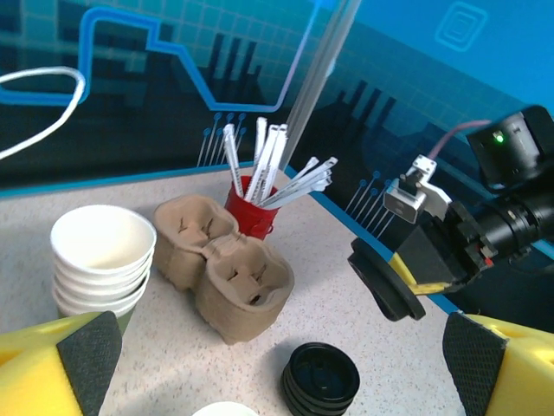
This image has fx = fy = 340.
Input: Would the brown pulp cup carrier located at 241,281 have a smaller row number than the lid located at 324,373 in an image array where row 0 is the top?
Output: yes
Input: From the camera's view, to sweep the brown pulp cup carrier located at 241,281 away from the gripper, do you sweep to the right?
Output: no
